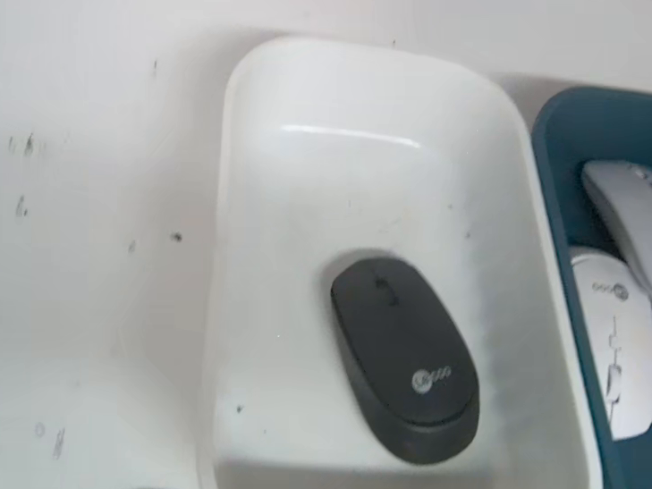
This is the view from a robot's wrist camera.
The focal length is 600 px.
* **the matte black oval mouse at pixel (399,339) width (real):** 5.8 cm
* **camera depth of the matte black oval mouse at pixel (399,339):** 28.9 cm
